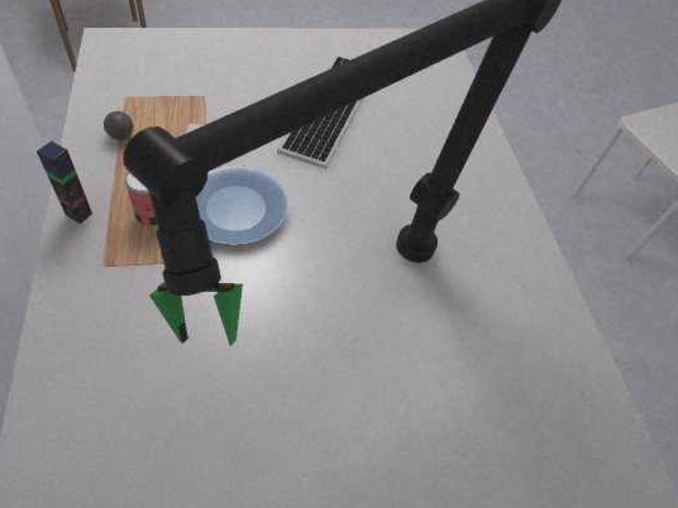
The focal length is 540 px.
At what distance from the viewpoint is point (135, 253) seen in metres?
1.102

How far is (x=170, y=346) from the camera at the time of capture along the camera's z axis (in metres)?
0.993

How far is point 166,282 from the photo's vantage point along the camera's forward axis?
2.097ft

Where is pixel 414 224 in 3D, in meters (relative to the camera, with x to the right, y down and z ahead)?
(0.154, -0.061, 1.115)

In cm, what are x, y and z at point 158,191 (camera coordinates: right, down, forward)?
(-19.6, -6.8, 58.1)

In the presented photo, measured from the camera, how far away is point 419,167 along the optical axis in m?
1.347

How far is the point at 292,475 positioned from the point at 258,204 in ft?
1.921

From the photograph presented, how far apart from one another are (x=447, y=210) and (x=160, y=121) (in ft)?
2.477

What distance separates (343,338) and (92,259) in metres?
0.532

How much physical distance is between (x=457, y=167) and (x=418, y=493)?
56.2 centimetres

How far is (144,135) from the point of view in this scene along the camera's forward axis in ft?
1.948

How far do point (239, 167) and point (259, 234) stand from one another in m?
0.200

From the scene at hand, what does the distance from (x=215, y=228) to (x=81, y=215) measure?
280mm

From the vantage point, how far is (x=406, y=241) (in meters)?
1.158

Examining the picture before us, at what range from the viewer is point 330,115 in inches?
55.08

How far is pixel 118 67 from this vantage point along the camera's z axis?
56.96 inches

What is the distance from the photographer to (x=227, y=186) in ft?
4.036

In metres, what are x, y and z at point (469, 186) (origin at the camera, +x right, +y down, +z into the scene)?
(0.318, -0.165, 1.327)
